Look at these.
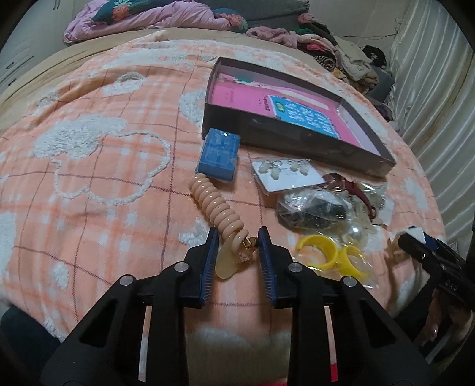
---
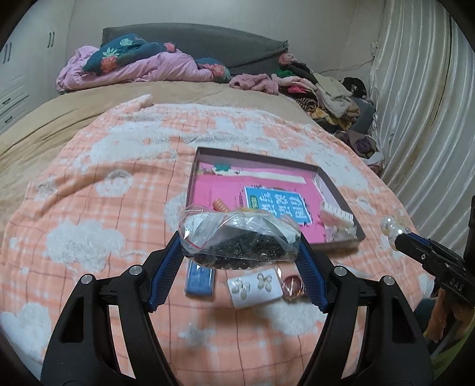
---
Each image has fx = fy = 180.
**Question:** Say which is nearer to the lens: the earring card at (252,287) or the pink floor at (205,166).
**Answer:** earring card

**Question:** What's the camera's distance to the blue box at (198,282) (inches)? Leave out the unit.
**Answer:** 7.1

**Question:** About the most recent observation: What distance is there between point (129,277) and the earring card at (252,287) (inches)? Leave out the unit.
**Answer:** 6.5

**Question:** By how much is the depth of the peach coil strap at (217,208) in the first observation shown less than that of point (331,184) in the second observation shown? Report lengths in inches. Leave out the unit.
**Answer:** 10.2

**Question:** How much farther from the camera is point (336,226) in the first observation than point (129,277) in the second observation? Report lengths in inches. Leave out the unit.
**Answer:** 3.4

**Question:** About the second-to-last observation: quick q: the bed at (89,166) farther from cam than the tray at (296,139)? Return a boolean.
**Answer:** false

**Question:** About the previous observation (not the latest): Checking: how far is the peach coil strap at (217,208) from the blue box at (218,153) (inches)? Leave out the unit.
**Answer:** 1.8

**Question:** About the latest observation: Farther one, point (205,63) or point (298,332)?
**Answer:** point (205,63)

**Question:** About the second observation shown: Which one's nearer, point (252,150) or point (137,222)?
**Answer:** point (137,222)

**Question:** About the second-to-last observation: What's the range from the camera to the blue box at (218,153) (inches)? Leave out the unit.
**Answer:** 5.8

